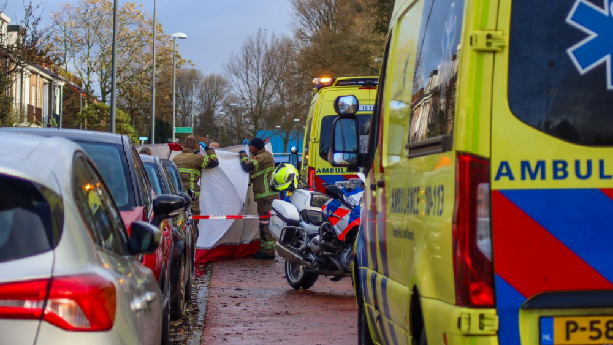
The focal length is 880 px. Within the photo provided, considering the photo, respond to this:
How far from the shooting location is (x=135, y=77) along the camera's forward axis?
60.3 metres

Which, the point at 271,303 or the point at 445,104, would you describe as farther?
the point at 271,303

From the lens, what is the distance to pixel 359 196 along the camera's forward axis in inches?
392

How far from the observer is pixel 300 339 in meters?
7.74

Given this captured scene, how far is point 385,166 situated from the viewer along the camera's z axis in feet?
15.6

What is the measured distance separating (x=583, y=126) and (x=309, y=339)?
4.87m

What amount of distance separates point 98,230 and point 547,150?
1.74m

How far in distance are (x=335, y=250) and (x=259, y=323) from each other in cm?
167

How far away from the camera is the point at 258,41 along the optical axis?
71.2m

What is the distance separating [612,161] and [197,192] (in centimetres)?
1235

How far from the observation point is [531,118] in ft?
10.6

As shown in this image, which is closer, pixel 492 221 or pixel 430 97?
pixel 492 221

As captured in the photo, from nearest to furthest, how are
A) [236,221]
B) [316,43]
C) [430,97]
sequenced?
[430,97]
[236,221]
[316,43]

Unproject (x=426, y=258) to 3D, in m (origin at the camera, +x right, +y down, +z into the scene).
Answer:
(0.50, 0.35, 3.61)

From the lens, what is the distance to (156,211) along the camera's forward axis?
249 inches

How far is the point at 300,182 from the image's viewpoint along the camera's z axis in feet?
48.3

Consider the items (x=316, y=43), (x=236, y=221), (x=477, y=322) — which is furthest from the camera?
(x=316, y=43)

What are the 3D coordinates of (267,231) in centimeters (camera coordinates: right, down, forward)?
(-66, 100, 1487)

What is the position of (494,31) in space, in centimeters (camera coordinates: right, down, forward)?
(70, -52, 326)

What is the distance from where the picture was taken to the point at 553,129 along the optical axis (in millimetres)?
3238

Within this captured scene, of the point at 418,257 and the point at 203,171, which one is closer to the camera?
the point at 418,257

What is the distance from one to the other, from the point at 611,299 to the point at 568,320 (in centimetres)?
18

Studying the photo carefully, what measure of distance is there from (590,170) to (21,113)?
25.3 m
